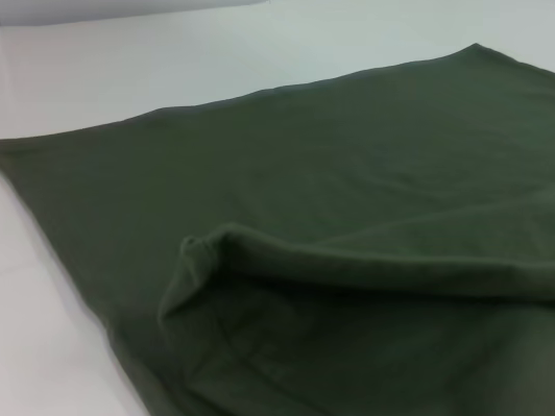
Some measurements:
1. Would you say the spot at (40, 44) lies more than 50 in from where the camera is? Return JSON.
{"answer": false}
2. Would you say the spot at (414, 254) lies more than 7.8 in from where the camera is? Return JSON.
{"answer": true}
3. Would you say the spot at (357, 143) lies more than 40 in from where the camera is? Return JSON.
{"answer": false}
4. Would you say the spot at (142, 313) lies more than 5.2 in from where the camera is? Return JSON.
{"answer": true}
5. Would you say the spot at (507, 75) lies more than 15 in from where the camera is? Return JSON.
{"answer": true}
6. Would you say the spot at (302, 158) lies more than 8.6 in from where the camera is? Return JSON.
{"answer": true}
